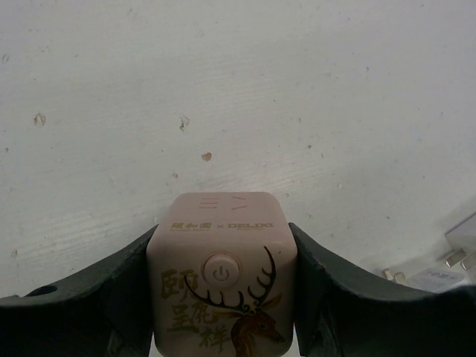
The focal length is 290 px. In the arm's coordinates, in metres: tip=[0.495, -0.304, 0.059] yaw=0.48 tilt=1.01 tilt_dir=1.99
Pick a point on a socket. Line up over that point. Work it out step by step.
Socket: pixel (222, 275)
Where the gripper would land: (226, 228)
Error right in the image ≈ -0.005 m
Error up in the image ≈ -0.016 m
Image right, in the arm's axes = (cos(yaw), sin(yaw)) = (cos(0.48), sin(0.48)) = (0.887, 0.462)
Image up, in the arm's axes = (-sin(yaw), cos(yaw)) = (-0.462, 0.887)
Move = error right × image right + error up × image up = -0.005 × (0.887, 0.462) + (-0.016) × (-0.462, 0.887) = (0.003, -0.017) m
New position = tip + move = (0.495, -0.304) + (0.003, -0.017) = (0.498, -0.321) m
Distance to move = √(0.003² + (-0.017)²) = 0.017 m
Lined up before moving (within 0.02 m)? 0.017 < 0.02, so yes
